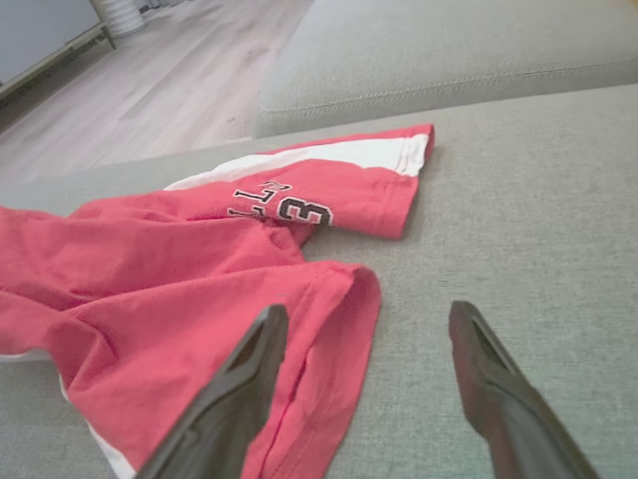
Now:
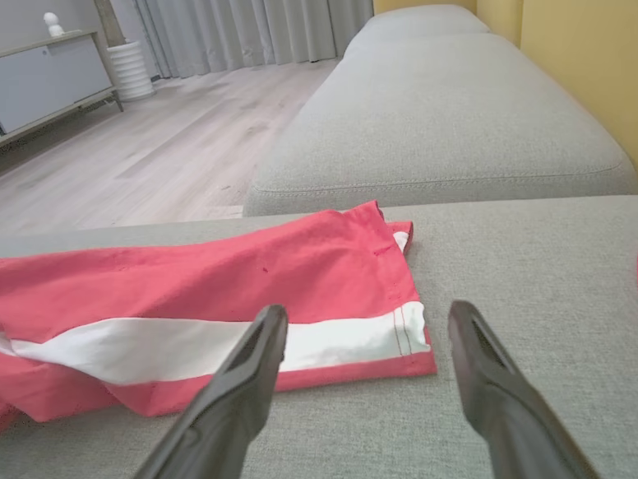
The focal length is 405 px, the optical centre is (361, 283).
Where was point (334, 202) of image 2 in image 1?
[345, 118]
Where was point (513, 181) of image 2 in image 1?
[539, 77]
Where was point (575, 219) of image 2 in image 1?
[611, 108]
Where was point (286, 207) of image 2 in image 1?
[296, 128]
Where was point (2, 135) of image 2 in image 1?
[0, 86]
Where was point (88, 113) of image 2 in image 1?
[81, 55]
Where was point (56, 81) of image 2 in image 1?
[42, 22]
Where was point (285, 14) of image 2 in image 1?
out of view
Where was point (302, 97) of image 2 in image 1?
[301, 13]
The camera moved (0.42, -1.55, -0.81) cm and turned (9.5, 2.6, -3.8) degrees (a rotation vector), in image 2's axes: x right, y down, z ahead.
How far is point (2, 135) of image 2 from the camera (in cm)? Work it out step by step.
Match in image 1: (0, 86)
Lens distortion: too large to triangulate
Estimated depth ~ 191.3 cm
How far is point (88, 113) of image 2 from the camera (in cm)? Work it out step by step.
Match in image 1: (81, 55)
Lens distortion: too large to triangulate
Estimated depth ~ 282.3 cm
